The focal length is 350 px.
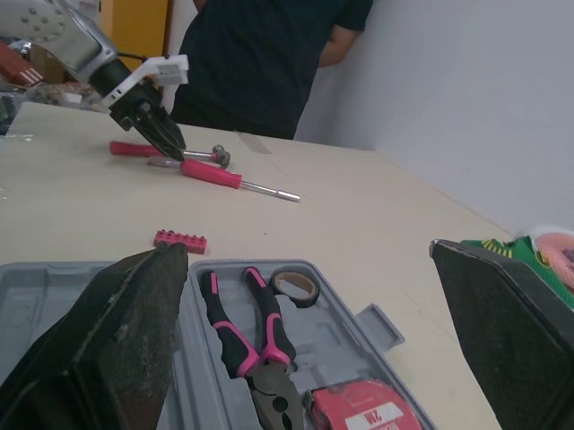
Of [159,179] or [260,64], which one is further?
[260,64]

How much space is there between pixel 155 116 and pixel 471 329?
0.44m

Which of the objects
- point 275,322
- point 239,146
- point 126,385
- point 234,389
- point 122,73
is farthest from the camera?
point 239,146

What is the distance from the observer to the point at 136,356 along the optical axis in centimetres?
6.4

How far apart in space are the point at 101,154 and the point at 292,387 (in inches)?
16.15

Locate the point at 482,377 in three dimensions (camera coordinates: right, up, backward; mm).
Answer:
(43, -35, -76)

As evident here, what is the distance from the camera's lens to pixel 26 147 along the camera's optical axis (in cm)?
43.2

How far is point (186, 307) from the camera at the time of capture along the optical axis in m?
0.25

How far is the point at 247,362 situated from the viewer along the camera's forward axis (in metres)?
0.22

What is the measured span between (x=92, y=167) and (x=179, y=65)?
0.16 meters

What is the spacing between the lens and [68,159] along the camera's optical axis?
43.3 centimetres

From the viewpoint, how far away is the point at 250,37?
2.746 ft

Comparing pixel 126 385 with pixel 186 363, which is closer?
pixel 126 385

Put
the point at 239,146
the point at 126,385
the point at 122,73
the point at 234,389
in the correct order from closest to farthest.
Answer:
the point at 126,385
the point at 234,389
the point at 122,73
the point at 239,146

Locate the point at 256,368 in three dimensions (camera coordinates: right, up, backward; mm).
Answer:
(-19, -94, -218)

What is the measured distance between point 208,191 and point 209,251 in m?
0.14

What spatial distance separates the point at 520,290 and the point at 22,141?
0.55 meters

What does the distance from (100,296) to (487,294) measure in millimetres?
78

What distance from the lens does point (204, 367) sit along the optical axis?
206 millimetres

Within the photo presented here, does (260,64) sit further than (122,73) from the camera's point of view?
Yes

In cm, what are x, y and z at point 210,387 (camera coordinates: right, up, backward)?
(-4.3, -9.5, -19.6)

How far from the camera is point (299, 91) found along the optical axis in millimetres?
921

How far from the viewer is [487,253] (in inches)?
3.14
